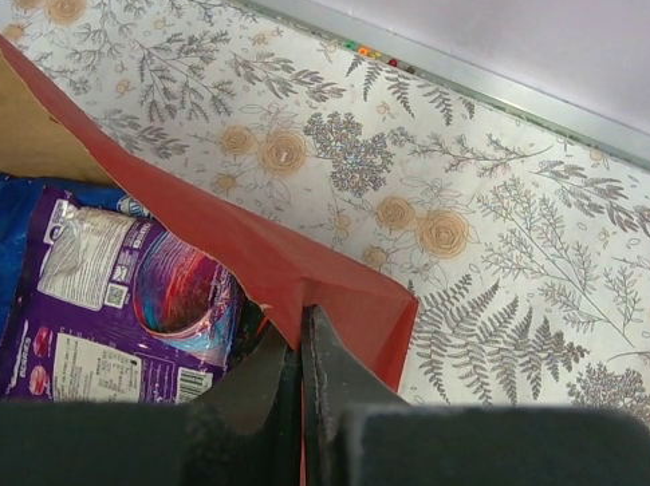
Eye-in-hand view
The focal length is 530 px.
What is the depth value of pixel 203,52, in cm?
46.4 centimeters
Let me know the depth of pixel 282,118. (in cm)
44.6 centimeters
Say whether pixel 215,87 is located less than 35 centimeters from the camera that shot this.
nope
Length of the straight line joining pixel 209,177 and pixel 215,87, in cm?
8.2 centimeters
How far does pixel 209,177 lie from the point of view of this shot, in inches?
17.3 inches
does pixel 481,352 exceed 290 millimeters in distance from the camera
yep
